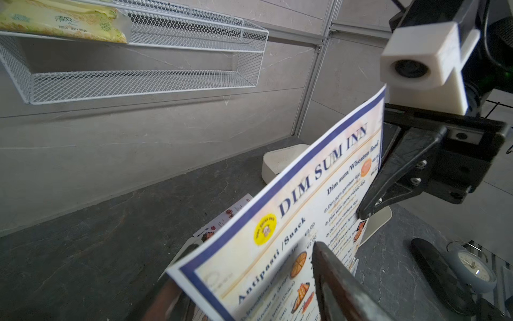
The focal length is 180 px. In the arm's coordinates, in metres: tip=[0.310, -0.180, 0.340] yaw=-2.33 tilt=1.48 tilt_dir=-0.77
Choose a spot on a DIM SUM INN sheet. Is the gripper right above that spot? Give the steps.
DIM SUM INN sheet: pixel (246, 275)
Going straight down, the gripper lands at: (256, 255)
Error right in the image ≈ -0.005 m
Error up in the image ≈ -0.019 m
Image right, in the arm's axes = (cos(yaw), sin(yaw)) = (cos(-2.33), sin(-2.33)) = (-0.688, -0.725)
Image up, in the arm's axes = (-sin(yaw), cos(yaw)) = (0.725, -0.688)
Move = error right * image right + error up * image up = -0.005 * (-0.688, -0.725) + (-0.019) * (0.725, -0.688) = (-0.010, 0.017) m
New position = tip + move = (0.310, -0.180) + (-0.010, 0.017) = (0.300, -0.163) m
Distance to move = sqrt((-0.010)^2 + 0.017^2) = 0.01972 m
Lined up (within 0.02 m)? 0.01972 < 0.02, so yes
